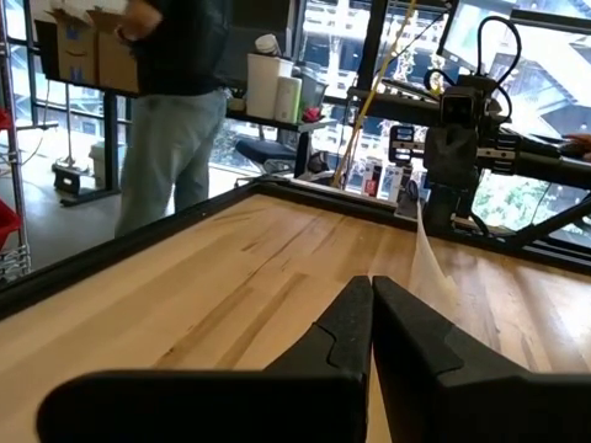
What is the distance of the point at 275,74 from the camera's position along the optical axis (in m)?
1.774

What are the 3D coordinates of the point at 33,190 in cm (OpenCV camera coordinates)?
(-154.2, -18.6, 250.8)

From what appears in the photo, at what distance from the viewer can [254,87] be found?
182.6 centimetres

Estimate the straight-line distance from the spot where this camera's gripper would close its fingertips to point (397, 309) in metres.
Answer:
0.028

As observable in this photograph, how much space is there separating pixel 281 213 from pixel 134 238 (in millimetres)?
225

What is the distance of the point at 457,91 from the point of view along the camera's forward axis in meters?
0.520

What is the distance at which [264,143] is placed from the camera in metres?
2.682

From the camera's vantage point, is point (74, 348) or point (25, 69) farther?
point (25, 69)

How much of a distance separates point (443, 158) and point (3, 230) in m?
1.510

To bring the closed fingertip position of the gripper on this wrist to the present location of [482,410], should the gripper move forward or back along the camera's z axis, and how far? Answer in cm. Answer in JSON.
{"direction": "back", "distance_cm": 6.6}

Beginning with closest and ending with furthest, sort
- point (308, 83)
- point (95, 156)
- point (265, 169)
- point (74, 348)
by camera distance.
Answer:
point (74, 348) → point (308, 83) → point (265, 169) → point (95, 156)

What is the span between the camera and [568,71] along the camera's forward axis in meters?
2.247

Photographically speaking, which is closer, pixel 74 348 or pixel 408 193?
pixel 74 348

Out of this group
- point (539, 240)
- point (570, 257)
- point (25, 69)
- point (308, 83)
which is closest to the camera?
point (570, 257)

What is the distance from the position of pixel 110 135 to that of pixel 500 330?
106.53 inches

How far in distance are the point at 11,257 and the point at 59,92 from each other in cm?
197.7

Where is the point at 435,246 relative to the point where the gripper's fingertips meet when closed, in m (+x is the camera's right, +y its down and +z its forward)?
(0.189, 0.018, 0.474)

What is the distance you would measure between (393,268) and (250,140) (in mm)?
2327

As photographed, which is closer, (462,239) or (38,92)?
(462,239)

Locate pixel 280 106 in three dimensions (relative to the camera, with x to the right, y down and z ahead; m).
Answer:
(-0.065, -0.517, 1.807)

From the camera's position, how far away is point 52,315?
1.150 ft

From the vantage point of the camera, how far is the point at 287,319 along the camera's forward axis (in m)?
0.382

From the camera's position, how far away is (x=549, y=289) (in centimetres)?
49.0

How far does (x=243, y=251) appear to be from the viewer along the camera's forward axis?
0.496 meters

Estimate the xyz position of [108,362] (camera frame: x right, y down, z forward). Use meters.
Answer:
(-0.139, 0.105, 0.310)

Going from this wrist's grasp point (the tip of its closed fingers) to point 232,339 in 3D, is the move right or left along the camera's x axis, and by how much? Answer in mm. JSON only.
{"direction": "left", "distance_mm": 75}

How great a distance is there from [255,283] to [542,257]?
1.486 feet
